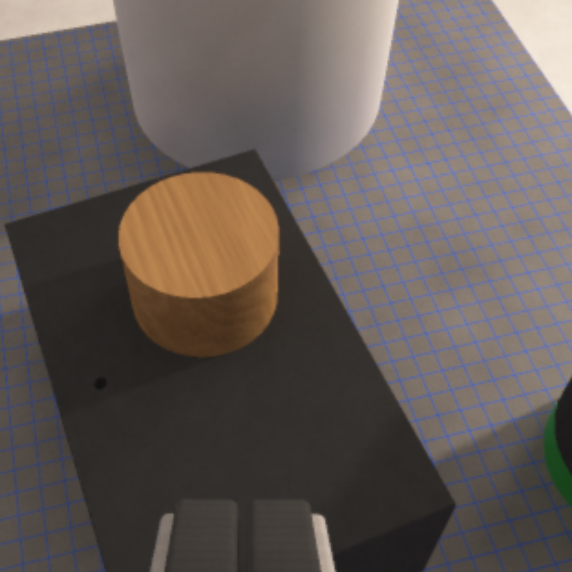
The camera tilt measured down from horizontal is 55 degrees.
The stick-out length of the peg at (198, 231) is 0.033 meters.
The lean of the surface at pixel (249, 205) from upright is 90 degrees.
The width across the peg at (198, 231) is 0.048 meters.
